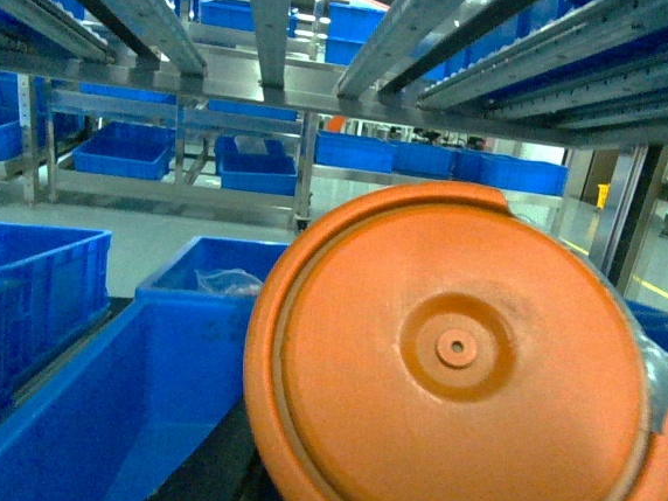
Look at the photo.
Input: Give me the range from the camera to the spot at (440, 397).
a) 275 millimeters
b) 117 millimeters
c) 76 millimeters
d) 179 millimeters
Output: c
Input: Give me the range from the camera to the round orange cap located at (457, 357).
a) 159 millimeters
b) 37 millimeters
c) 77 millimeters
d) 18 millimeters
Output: c
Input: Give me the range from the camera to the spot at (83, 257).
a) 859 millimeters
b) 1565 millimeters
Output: a
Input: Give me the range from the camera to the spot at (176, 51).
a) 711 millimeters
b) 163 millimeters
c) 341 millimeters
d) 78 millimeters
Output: a
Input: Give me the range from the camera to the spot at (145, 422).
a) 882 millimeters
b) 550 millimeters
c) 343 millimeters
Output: b
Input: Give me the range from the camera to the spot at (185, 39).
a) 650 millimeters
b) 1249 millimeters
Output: a
